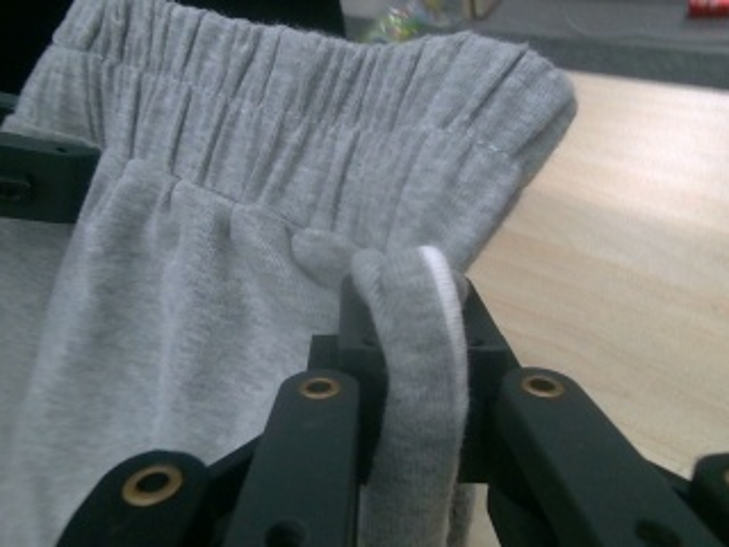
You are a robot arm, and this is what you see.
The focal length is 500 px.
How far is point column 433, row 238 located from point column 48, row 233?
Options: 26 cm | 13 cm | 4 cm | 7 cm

13 cm

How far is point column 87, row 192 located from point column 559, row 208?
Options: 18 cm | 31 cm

18 cm

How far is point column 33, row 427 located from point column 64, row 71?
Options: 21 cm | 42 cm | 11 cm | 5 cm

11 cm

